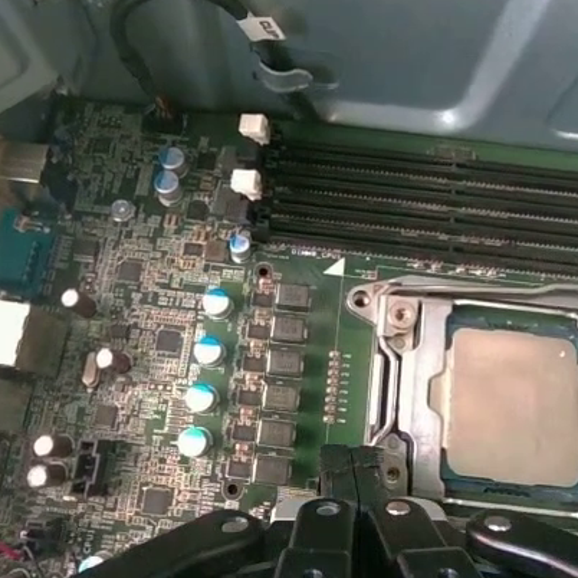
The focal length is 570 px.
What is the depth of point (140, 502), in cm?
16.2
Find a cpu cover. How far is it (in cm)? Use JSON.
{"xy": [414, 384], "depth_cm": 16.8}
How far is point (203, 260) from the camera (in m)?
0.18
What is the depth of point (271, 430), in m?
0.16
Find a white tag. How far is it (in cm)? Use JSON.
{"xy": [263, 32], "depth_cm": 16.5}
